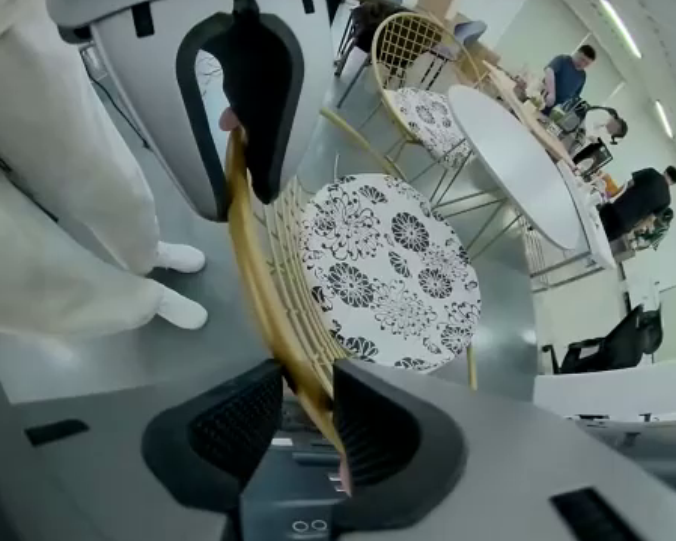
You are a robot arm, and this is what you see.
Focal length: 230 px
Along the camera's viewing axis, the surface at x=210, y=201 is 3.6 inches out.
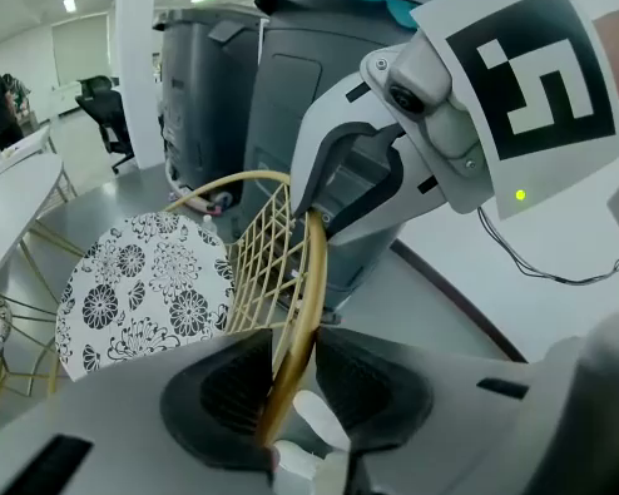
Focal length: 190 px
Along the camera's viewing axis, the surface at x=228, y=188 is 40.4 inches out.
